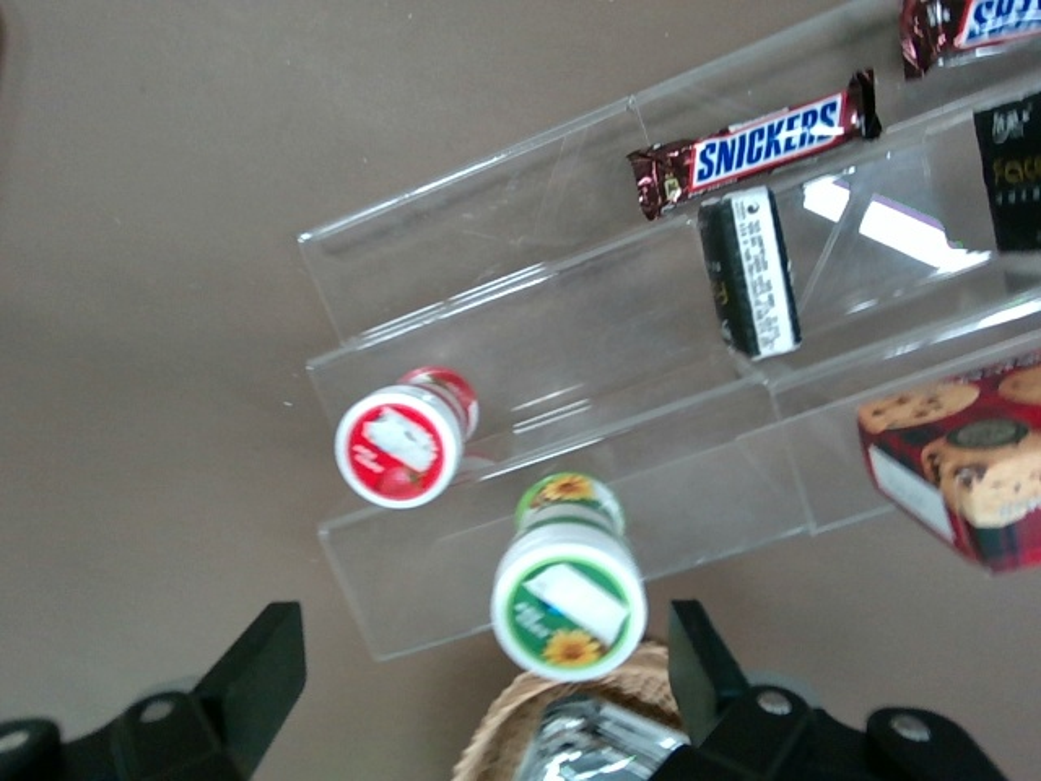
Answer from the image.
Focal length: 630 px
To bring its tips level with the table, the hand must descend 29.4 centimeters.
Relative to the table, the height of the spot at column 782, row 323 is 14.1 centimeters.
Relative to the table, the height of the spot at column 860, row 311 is 1.8 centimeters.
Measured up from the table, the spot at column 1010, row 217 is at 10.5 centimeters.
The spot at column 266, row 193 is 0.0 centimeters above the table.
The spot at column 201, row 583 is 0.0 centimeters above the table.
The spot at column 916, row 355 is 15.0 centimeters above the table.
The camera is 43.4 centimeters above the table.
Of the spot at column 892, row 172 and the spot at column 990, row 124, the spot at column 892, row 172 is lower.
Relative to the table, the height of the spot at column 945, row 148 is 1.8 centimeters.
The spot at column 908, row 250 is 1.6 centimeters above the table.
